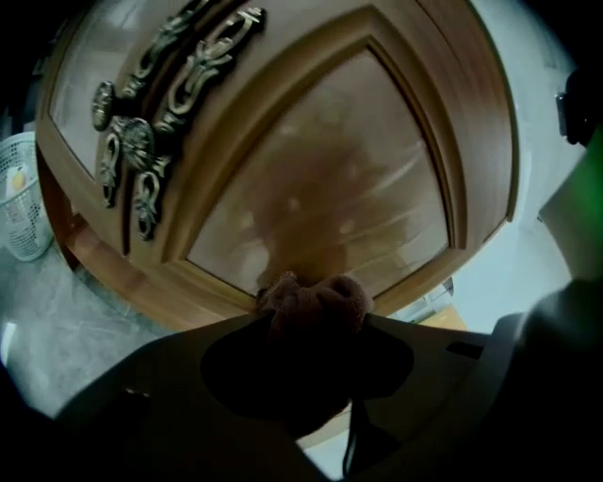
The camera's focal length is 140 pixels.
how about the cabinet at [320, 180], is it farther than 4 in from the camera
No
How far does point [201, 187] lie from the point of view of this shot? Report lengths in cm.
Around 6.6 cm
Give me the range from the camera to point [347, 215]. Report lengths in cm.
Around 8.6 cm
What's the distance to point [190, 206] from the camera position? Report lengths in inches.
Around 2.8 in
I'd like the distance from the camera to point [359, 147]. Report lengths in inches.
Around 2.5 in
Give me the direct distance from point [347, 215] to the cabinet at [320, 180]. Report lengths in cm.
Around 2.8 cm
